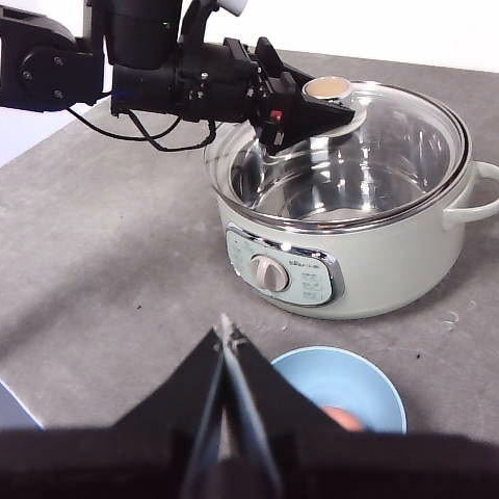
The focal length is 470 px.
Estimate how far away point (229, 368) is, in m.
0.107
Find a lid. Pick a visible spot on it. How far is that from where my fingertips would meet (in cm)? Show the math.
Where the fingertips would meet: pixel (225, 338), depth ~ 13.4 cm
Lid: pixel (375, 174), depth ~ 52.9 cm
Ahead = object depth - fingertip depth = 52.9 - 13.4 = 39.5 cm
Right of the fingertips ~ 16.9 cm
Down from the fingertips ~ -10.9 cm
Distance = sqrt(ahead**2 + right**2 + down**2) = sqrt(39.5**2 + 16.9**2 + (-10.9)**2) = 44.3 cm
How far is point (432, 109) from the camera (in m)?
0.456
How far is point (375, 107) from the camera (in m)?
0.493
